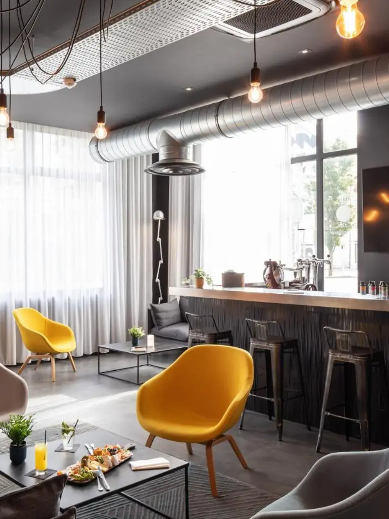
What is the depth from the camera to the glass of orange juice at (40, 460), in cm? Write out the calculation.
Edges: (40, 443), (40, 475)
True size parallel to the image plane ≈ 16.0 cm
Size in pixels = 475 - 443 = 32 px
Focal length ≈ 550 px
Depth = focal length × true size / size in pixels = 550 × 16.0 / 32 = 275.0 cm
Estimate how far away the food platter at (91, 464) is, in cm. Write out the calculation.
Edges: (68, 481), (133, 444)
True size parallel to the image plane ≈ 38.0 cm
Size in pixels = √((133 - 68)² + (481 - 444)²) = 75 px
Depth = focal length × true size / size in pixels = 550 × 38.0 / 75 = 278.7 cm
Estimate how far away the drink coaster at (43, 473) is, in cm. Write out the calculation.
Edges: (24, 474), (58, 473)
True size parallel to the image plane ≈ 16.6 cm
Size in pixels = √((58 - 24)² + (474 - 473)²) = 34 px
Depth = focal length × true size / size in pixels = 550 × 16.6 / 34 = 268.5 cm
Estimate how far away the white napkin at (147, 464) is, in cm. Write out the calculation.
Edges: (130, 466), (169, 462)
True size parallel to the image plane ≈ 20.3 cm
Size in pixels = √((169 - 130)² + (466 - 462)²) = 39 px
Depth = focal length × true size / size in pixels = 550 × 20.3 / 39 = 286.3 cm
